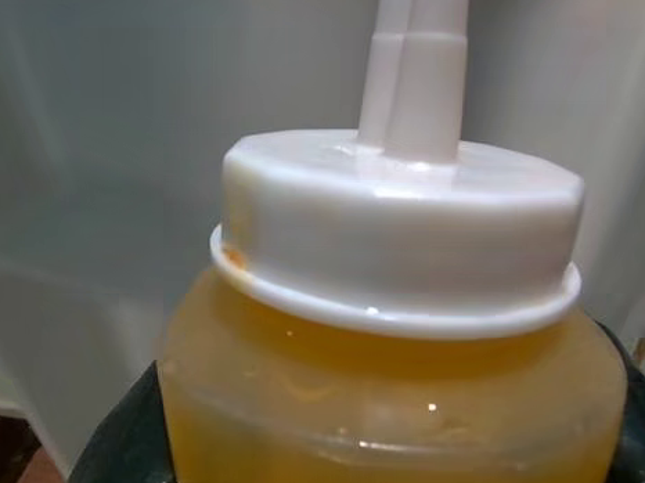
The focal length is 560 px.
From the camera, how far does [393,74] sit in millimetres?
63

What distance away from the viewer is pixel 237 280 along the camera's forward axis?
0.06 metres

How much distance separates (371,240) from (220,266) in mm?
18

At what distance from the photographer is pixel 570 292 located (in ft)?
0.21

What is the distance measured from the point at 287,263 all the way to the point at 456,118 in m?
0.03

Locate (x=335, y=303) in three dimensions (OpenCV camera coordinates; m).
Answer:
(0.001, 0.006, 0.054)

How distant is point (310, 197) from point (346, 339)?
1.4 centimetres

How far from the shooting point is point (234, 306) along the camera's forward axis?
61mm

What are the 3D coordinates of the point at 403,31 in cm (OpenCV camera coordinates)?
(0.9, -2.3, 6.2)

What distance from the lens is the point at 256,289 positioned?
0.188 ft

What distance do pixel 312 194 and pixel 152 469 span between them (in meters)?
0.03

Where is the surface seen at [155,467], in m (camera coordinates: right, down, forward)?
(-0.017, 0.023, 0.057)

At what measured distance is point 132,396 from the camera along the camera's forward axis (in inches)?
2.54

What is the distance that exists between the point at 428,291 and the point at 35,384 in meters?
0.42

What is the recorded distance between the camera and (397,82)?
62mm

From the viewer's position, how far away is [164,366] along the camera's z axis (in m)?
0.06

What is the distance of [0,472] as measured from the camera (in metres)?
0.86
